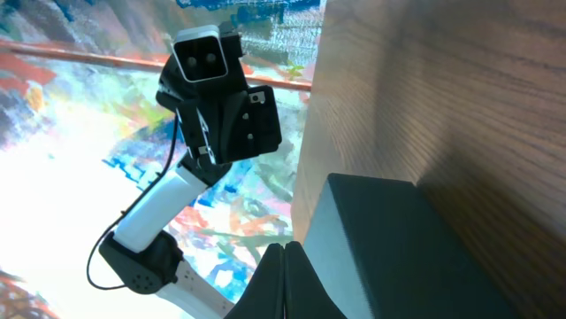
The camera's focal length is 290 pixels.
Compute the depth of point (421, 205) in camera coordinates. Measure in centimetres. 23.2 cm
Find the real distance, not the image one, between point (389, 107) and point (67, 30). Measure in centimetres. 132.4 cm
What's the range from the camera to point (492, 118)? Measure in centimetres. 18.3 cm
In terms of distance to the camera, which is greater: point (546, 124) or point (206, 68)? Point (206, 68)
